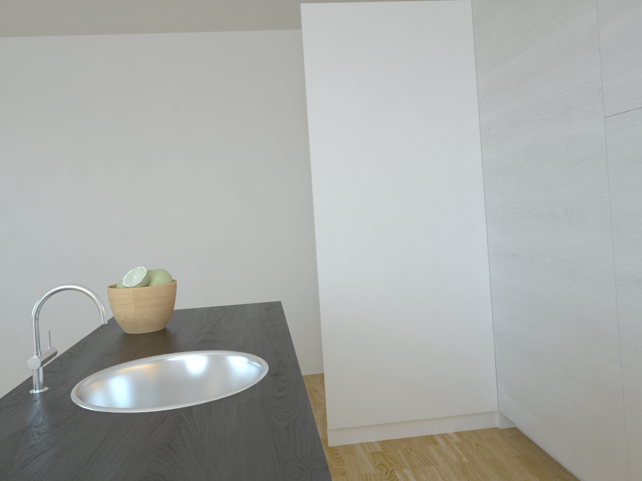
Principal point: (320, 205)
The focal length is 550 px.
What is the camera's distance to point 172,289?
1.69 meters

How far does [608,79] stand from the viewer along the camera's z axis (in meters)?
1.97

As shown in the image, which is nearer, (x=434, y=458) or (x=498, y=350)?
(x=434, y=458)

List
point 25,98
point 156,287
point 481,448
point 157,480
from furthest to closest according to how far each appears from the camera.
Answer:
point 25,98 > point 481,448 > point 156,287 > point 157,480

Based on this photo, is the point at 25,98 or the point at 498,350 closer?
the point at 498,350

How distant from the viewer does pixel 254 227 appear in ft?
14.1

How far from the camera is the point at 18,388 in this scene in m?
1.16

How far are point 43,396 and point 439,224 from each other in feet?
7.62

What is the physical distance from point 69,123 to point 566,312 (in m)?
3.59

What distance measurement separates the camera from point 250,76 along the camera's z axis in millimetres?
4307

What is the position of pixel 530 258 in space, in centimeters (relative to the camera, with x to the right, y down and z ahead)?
(99, 25, 262)

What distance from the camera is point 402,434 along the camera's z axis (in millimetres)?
3047

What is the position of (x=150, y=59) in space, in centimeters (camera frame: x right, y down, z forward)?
(-130, -111, 422)

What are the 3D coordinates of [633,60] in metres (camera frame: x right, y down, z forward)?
(1.04, -0.48, 1.84)

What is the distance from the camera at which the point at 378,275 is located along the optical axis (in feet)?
9.92

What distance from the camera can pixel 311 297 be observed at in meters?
4.34

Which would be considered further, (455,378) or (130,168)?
(130,168)

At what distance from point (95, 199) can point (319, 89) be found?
2123mm

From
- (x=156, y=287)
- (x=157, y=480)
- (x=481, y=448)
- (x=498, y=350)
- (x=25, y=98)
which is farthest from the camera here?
(x=25, y=98)

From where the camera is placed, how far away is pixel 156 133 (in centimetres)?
422

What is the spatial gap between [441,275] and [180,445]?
94.8 inches

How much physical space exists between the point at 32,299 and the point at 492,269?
3.26 metres

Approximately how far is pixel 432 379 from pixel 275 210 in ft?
6.03
